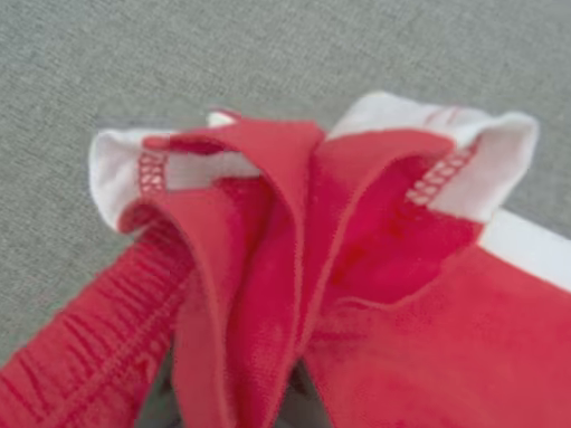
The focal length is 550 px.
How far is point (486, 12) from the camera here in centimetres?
22.6

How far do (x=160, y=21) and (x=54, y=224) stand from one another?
0.278ft

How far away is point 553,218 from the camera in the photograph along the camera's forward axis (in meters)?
0.189

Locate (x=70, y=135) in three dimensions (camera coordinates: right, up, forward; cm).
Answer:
(-7.0, 2.6, 17.8)

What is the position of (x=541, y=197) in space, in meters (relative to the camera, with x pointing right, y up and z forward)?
(0.085, 0.005, 0.192)

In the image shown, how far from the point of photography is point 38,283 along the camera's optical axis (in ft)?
0.517

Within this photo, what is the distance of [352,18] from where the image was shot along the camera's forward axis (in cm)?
21.5

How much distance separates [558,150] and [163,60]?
14.0 centimetres

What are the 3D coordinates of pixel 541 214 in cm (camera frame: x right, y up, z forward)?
(8.4, 0.0, 18.9)

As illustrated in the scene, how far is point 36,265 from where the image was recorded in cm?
15.9

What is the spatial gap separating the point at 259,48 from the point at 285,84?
0.017 m

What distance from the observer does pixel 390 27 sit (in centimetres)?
21.5

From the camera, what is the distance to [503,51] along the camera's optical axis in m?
0.218

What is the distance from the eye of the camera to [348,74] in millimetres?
203

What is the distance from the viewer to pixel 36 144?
17.5 cm

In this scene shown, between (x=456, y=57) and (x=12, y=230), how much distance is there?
166 millimetres

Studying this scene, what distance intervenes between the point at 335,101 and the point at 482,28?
70mm

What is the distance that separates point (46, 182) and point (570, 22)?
0.207 metres
